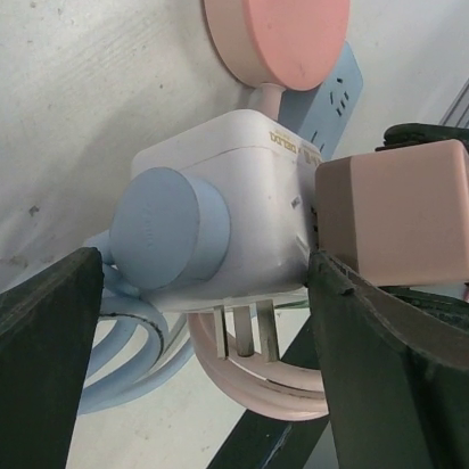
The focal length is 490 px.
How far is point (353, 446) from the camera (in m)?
0.096
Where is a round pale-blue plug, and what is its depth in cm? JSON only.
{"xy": [167, 228], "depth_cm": 14.1}
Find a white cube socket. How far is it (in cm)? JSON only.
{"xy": [241, 190], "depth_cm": 14.7}
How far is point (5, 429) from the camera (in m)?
0.085
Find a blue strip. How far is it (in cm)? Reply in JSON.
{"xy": [338, 99], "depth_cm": 31.1}
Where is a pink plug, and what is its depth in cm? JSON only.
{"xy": [401, 213], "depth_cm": 14.1}
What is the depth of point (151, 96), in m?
0.225
